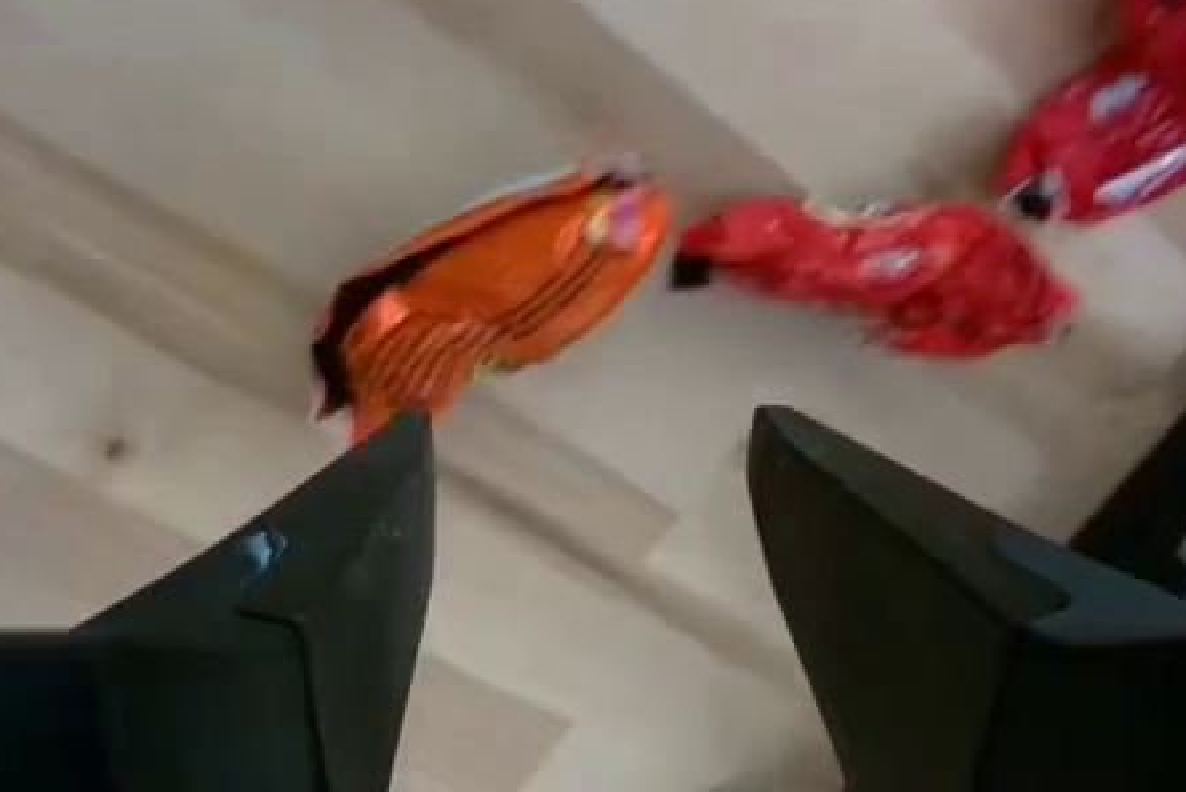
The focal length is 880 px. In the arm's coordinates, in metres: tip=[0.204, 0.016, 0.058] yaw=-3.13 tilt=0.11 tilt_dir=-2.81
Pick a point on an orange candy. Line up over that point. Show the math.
Orange candy: pixel (483, 300)
Going straight down, the gripper lands at: (563, 323)
Offset right in the image ≈ -0.014 m
Offset up in the image ≈ 0.004 m
Image right, in the arm's axes = (cos(yaw), sin(yaw)) = (cos(-3.13), sin(-3.13)) = (-1.000, -0.012)
Image up, in the arm's axes = (-sin(yaw), cos(yaw)) = (0.012, -1.000)
Move = offset right * image right + offset up * image up = -0.014 * (-1.000, -0.012) + 0.004 * (0.012, -1.000) = (0.014, -0.004) m
Goal = tip + move = (0.204, 0.016) + (0.014, -0.004) = (0.218, 0.012) m
Distance to move = sqrt(0.014^2 + (-0.004)^2) = 0.015 m
Lined up to begin with (within 0.02 m)? 0.015 < 0.02, so yes
